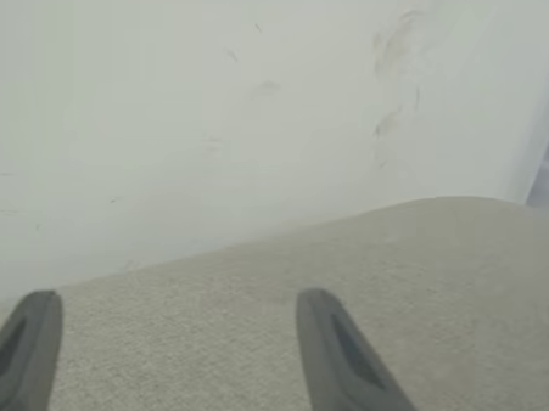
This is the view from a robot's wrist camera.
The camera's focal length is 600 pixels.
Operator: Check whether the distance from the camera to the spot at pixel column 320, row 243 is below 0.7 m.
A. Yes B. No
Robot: A. Yes
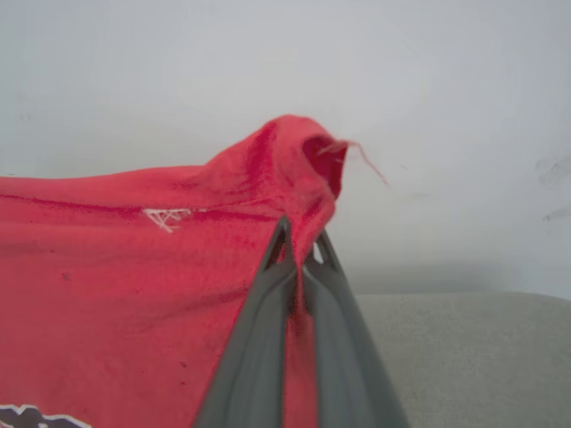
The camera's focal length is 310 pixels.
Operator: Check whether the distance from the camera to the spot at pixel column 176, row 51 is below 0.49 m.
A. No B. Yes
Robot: B. Yes
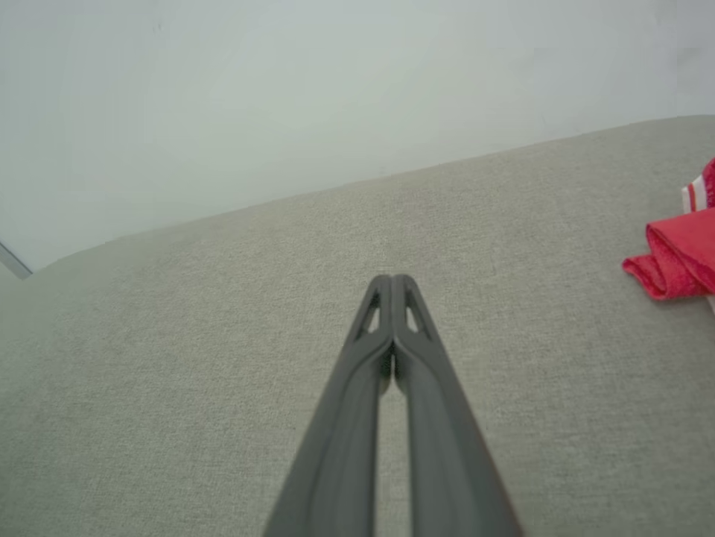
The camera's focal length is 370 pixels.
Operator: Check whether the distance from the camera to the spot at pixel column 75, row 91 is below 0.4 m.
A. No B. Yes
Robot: A. No
